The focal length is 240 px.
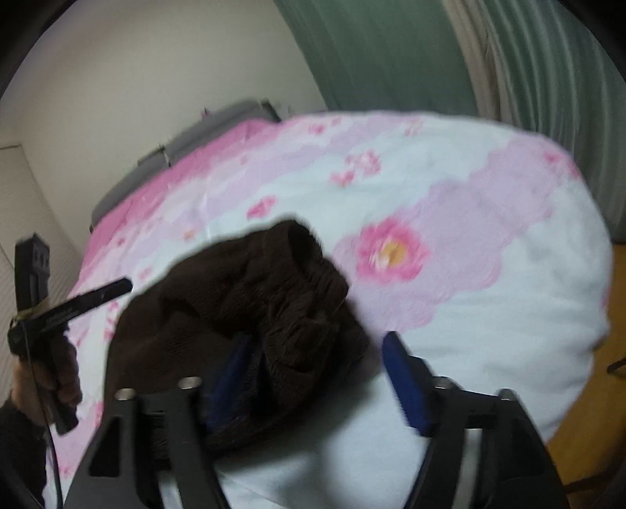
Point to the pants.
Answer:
[242,297]

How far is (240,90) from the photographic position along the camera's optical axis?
1649 millimetres

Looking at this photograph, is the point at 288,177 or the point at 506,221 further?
the point at 288,177

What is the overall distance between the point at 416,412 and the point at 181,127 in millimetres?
2350

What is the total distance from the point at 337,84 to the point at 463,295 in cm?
208.8

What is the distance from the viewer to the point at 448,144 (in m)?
0.322

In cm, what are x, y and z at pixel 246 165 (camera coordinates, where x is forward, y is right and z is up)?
(62.1, -20.1, 29.4)

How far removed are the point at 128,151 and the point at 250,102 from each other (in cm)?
118.7

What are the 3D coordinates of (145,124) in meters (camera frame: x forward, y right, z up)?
(1.415, -1.504, 1.268)

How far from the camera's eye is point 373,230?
0.258 m

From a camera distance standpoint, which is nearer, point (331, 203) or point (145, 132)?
point (331, 203)

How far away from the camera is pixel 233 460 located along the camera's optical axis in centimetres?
13.1

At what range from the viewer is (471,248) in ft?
0.651

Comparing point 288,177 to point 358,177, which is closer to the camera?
point 358,177

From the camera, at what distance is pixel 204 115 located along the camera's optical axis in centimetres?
164.1

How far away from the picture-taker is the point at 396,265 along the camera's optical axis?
22.5cm

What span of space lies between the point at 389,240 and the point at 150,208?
1133mm

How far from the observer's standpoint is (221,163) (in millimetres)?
855
